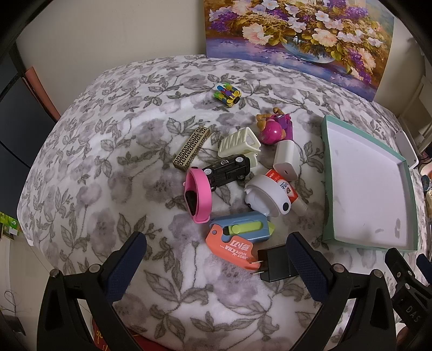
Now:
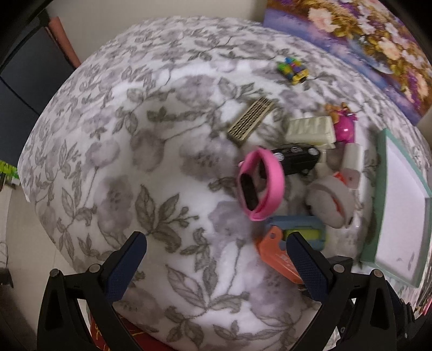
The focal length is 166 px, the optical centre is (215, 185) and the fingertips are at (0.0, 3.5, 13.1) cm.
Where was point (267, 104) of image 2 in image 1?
[203, 132]
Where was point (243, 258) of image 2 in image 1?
[200, 255]
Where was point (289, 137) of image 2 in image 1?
[220, 153]
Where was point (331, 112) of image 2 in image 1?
[260, 121]
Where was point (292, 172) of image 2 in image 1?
[229, 180]
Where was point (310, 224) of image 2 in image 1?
[250, 218]
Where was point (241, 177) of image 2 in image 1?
[186, 193]
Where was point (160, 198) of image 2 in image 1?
[133, 220]
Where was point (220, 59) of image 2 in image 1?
[168, 101]
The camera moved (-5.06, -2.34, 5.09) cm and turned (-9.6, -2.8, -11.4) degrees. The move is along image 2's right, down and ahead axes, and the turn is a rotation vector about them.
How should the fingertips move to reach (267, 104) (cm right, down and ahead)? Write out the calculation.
Match in image 1: (203, 132)
Lens distortion: too large to triangulate
Estimated depth ≈ 18.2 cm
Right of the camera ≈ 6.6 cm
Down from the camera ≈ -10.1 cm
Offset = (right, down, depth) - fingertips = (6.6, -10.1, 18.2) - (0.0, 3.5, 13.1) = (6.6, -13.6, 5.1) cm
Between the fingers? no
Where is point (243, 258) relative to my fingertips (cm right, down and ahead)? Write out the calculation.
Match in image 1: (200, 255)
Lens distortion: too large to triangulate
Estimated depth ≈ 15.4 cm
Right of the camera ≈ 2.8 cm
Down from the camera ≈ 7.3 cm
Offset = (right, down, depth) - fingertips = (2.8, 7.3, 15.4) - (0.0, 3.5, 13.1) = (2.8, 3.8, 2.3) cm
Between the fingers? no
